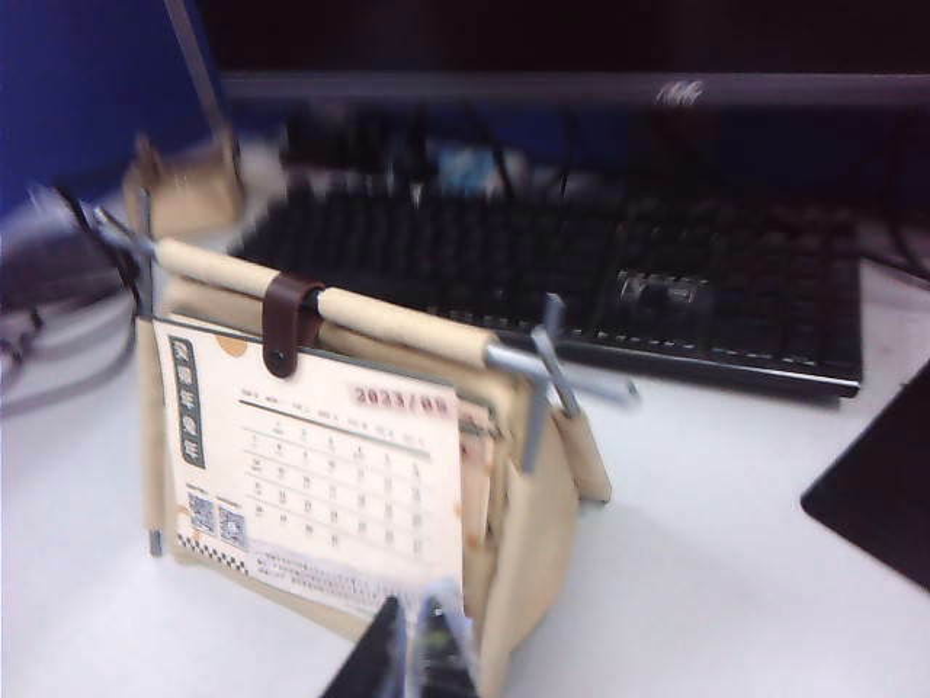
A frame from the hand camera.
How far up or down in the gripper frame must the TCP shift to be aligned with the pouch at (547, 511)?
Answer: 0.09 meters down
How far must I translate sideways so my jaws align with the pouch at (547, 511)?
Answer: 0.03 meters right
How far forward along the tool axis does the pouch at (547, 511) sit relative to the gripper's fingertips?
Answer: ~0.11 meters
